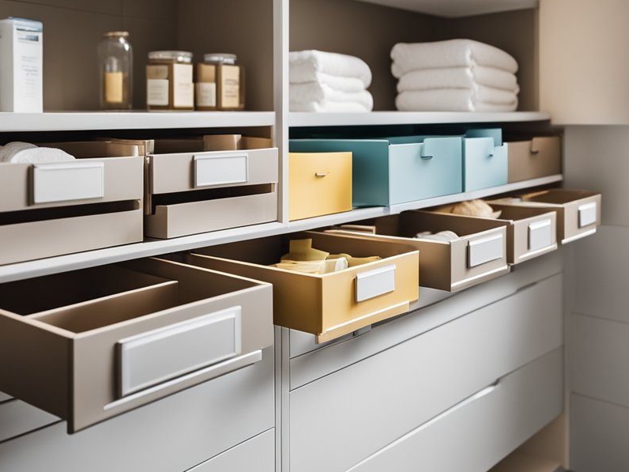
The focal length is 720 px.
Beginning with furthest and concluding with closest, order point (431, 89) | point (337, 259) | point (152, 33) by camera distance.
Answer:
point (431, 89) > point (152, 33) > point (337, 259)

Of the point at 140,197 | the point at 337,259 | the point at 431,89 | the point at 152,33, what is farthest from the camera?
the point at 431,89

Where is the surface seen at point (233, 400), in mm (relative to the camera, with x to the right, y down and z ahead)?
(-138, 283, 1266)

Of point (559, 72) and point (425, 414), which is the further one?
point (559, 72)

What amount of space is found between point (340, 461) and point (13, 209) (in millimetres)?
845

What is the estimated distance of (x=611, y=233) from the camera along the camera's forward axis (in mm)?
2100

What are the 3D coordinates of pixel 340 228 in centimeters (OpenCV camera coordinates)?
(6, -2, 159)

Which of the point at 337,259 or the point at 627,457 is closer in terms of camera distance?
the point at 337,259

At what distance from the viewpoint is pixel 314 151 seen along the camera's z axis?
1.55 m

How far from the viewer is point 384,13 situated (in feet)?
6.99

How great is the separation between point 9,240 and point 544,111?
5.23 feet

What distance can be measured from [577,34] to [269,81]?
3.57 ft

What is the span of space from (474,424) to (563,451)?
2.00 ft

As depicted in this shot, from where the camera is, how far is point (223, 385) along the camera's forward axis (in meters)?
1.25

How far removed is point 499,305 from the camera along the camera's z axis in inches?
74.7

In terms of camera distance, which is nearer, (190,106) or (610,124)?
(190,106)

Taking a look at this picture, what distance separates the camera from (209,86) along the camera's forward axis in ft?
4.44

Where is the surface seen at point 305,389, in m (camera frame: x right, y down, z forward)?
(-0.02, 0.29, 1.38)

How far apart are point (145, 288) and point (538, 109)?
142 cm

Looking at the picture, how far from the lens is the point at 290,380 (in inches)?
53.3

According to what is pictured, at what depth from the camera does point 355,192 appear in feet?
4.92

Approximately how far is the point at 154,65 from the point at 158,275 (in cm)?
40

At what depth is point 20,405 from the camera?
1.03m
